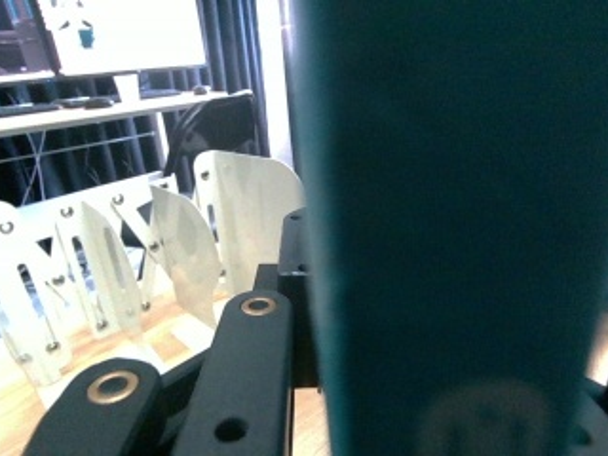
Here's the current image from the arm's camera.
Q1. distance from point (263, 213) to point (255, 42)? Use inches. Answer in a sentence.
A1. The segment joining point (263, 213) and point (255, 42) has a length of 89.3 inches.

Q2. what depth is point (209, 120) at
Use inches. Answer in a sentence.
A2. The depth of point (209, 120) is 41.5 inches.

Q3. Between point (65, 297) and point (272, 54), how far is it? Use inches. Answer in a sentence.
A3. The distance from point (272, 54) to point (65, 297) is 95.1 inches.

Q4. Figure out whether point (255, 42) or point (65, 297) is nearer the camera. Answer in a sentence.
A4. Comparing point (65, 297) with point (255, 42), the nearer to the camera is point (65, 297).

